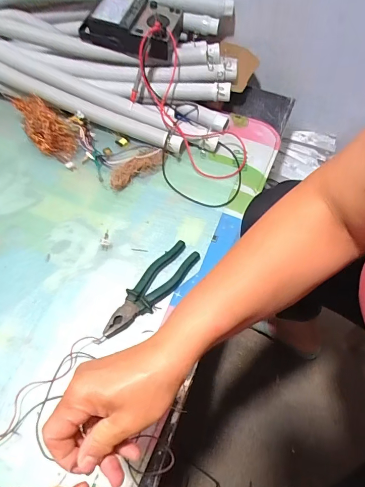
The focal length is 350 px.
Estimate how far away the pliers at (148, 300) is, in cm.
55.0
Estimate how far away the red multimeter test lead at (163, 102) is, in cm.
66.8
